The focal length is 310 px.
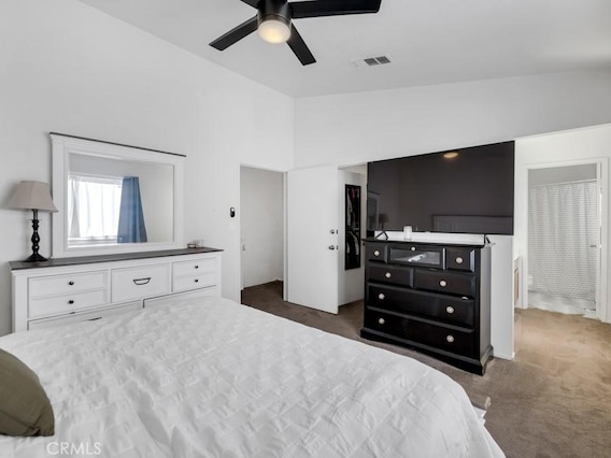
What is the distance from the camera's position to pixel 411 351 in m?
3.04

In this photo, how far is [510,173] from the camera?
2.76m

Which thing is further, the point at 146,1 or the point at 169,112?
the point at 169,112

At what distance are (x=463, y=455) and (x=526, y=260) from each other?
4.63 m

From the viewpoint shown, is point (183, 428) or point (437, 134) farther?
point (437, 134)

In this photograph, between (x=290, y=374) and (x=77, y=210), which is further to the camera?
(x=77, y=210)

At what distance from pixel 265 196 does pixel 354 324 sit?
3.15m

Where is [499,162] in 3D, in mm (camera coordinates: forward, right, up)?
(2818, 1725, 588)

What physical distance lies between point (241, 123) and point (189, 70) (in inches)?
32.4

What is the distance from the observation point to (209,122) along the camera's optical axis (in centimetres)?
363

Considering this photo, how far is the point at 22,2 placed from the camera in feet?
7.70

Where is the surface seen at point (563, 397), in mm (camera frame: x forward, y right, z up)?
(2316, 1874, -1229)

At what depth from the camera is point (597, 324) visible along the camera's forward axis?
3.83 meters

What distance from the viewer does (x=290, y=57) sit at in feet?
10.9

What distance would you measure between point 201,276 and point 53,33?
7.79 feet

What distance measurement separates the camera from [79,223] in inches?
103

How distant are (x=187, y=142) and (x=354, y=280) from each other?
3.04 meters

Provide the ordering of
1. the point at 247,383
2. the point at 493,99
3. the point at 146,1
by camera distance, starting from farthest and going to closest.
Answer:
the point at 493,99 → the point at 146,1 → the point at 247,383

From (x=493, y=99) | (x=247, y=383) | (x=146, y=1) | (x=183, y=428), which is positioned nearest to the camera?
(x=183, y=428)

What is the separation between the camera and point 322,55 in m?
3.10

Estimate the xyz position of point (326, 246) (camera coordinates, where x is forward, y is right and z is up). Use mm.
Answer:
(4251, 279, -245)

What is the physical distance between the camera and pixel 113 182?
2.85 metres

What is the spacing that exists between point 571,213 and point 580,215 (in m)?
0.10
